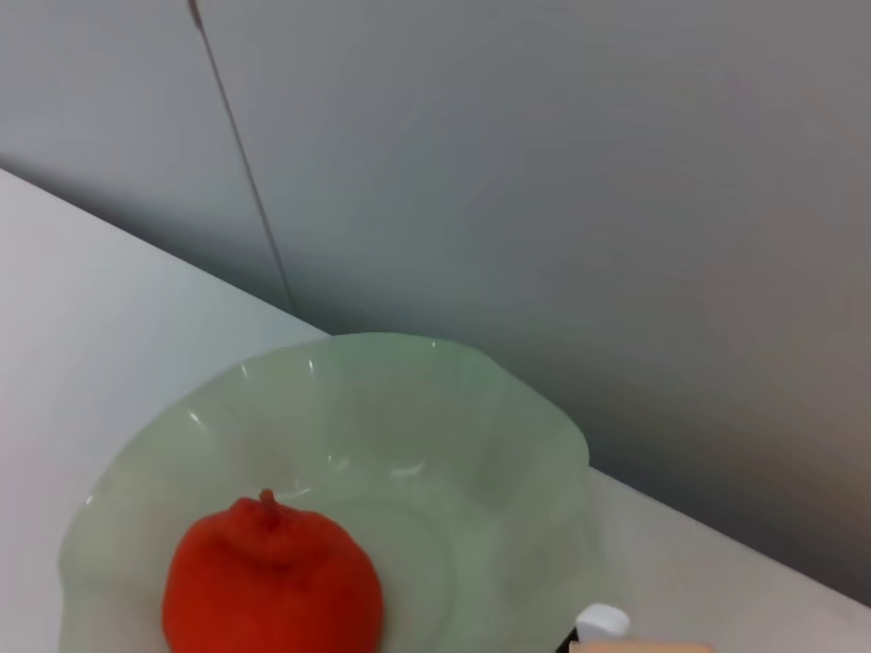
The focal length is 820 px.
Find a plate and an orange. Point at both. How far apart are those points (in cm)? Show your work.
Plate: at (451, 408), depth ≈ 39.0 cm
Orange: at (272, 592), depth ≈ 30.6 cm
Offset in the image plane ≈ 8.9 cm
Depth offset = 39.0 − 30.6 = 8.4 cm
Distance = √(offset in the image plane² + depth offset²) = √(8.9² + 8.4²) = 12.2 cm
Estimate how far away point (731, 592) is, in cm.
34.8
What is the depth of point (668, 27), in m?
0.280
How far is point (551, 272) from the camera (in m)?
0.394
